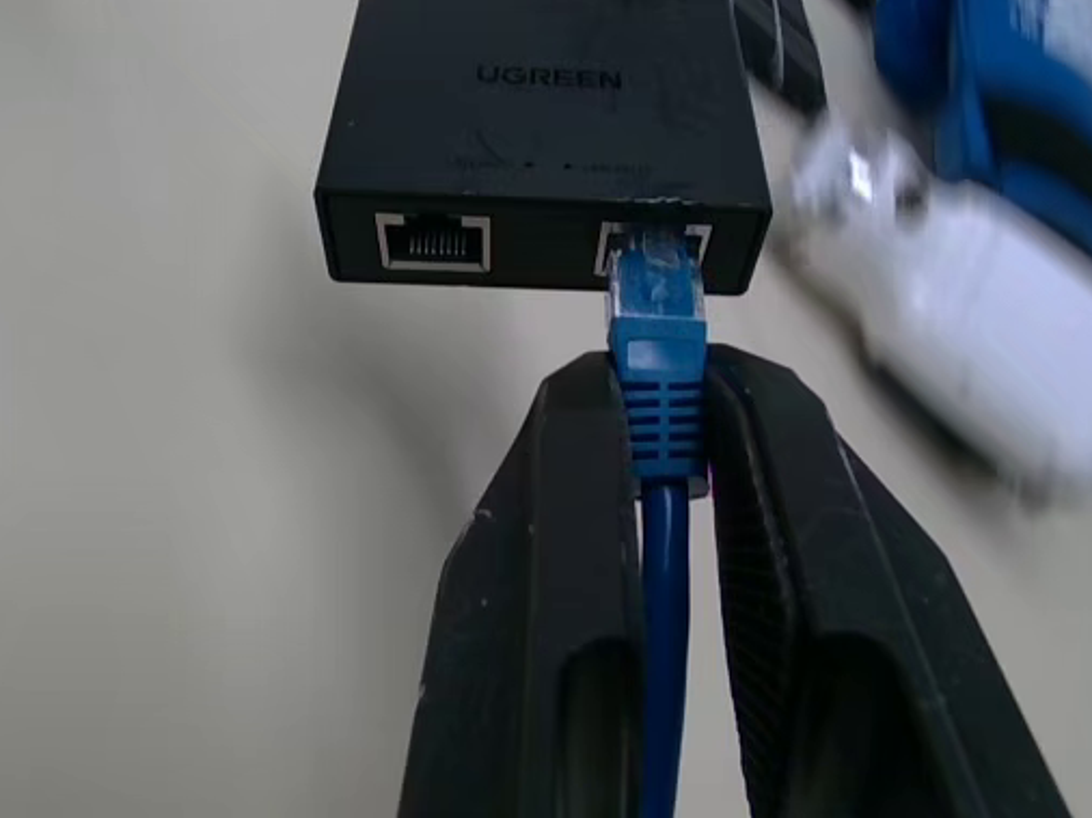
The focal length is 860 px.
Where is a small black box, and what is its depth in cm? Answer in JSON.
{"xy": [538, 106], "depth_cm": 11.4}
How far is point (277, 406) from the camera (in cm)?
16.3
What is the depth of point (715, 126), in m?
0.115
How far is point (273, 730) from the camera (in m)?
0.136
